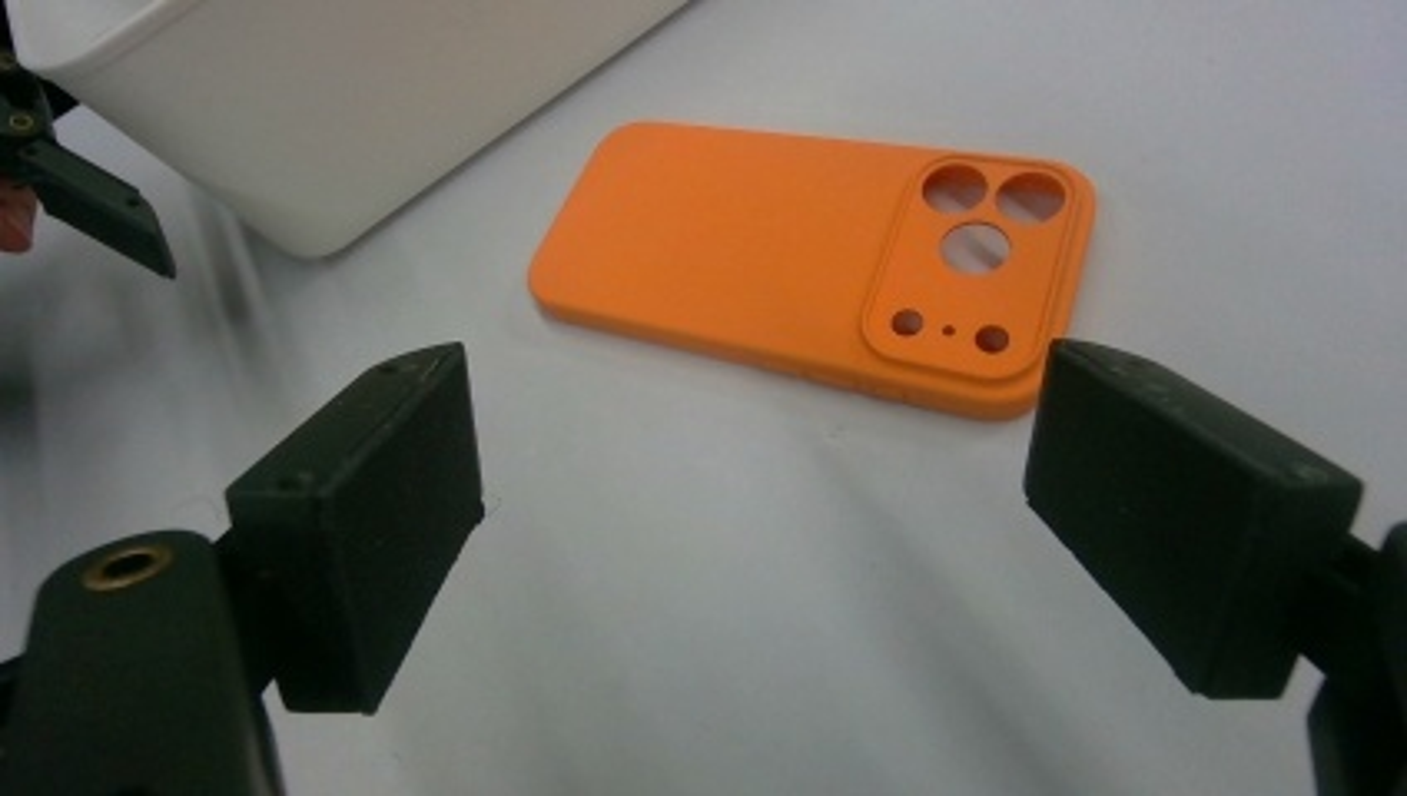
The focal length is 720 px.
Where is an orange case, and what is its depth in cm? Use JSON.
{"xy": [784, 253], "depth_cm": 20.1}
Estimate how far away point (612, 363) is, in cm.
21.4
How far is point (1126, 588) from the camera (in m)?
0.085
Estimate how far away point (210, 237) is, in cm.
29.9
